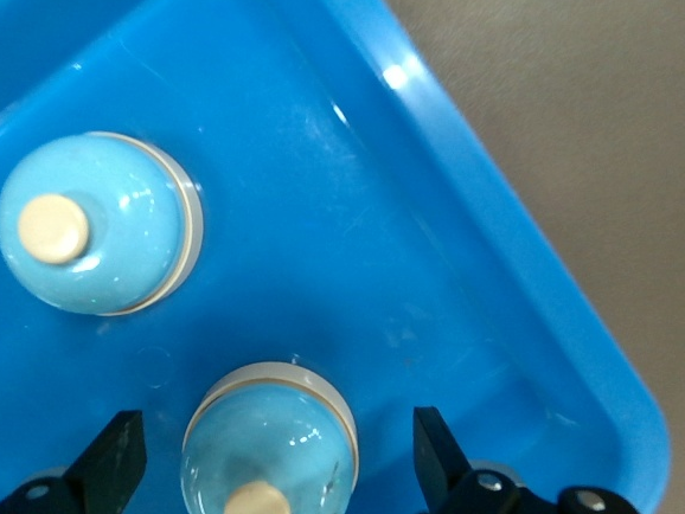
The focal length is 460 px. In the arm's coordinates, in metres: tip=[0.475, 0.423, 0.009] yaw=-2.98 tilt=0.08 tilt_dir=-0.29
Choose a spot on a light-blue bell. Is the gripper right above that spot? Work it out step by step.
Light-blue bell: pixel (101, 216)
Spot straight below the gripper: (278, 417)
Error right in the picture ≈ -0.047 m
Error up in the picture ≈ 0.072 m
Picture right, in the arm's axes = (cos(yaw), sin(yaw)) = (cos(-2.98), sin(-2.98)) = (-0.987, -0.161)
Picture up, in the arm's axes = (-sin(yaw), cos(yaw)) = (0.161, -0.987)
Move = error right × picture right + error up × picture up = -0.047 × (-0.987, -0.161) + 0.072 × (0.161, -0.987) = (0.058, -0.063) m
Target = tip + move = (0.475, 0.423) + (0.058, -0.063) = (0.533, 0.360) m
Length of the move = √(0.058² + (-0.063)²) = 0.086 m
Lined up (within 0.02 m)? 0.086 ≥ 0.02, so no
